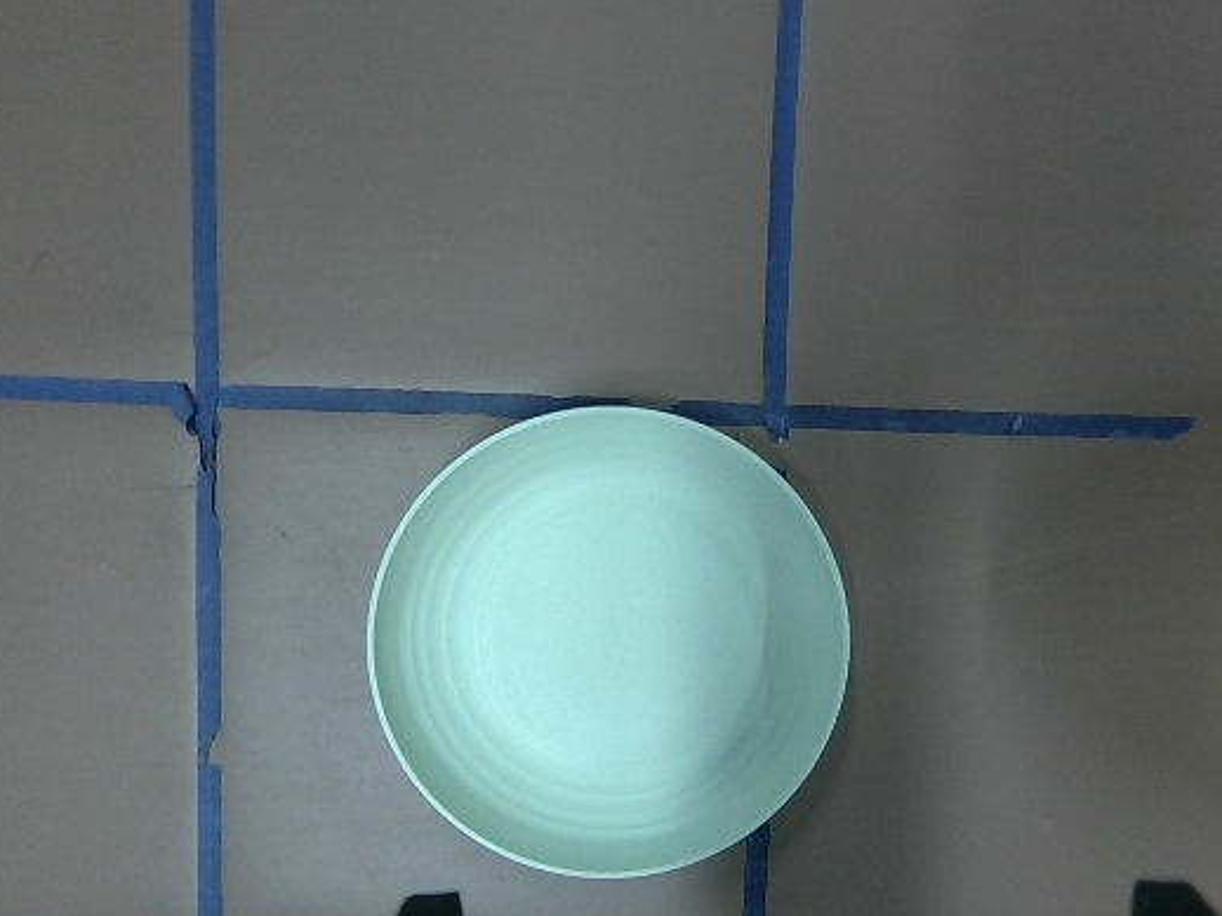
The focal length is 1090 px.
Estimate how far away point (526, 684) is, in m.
0.480
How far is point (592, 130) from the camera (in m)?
0.462
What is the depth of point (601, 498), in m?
0.474
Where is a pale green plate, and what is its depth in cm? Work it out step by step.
Pixel: (613, 632)
Endpoints: (368, 641), (848, 641)
Size in the image = 848 - 368 = 480 px
Physical size ~ 20.1 cm
Distance = focal length * physical size / size in the image = 1090 * 20.1 / 480 = 45.6 cm
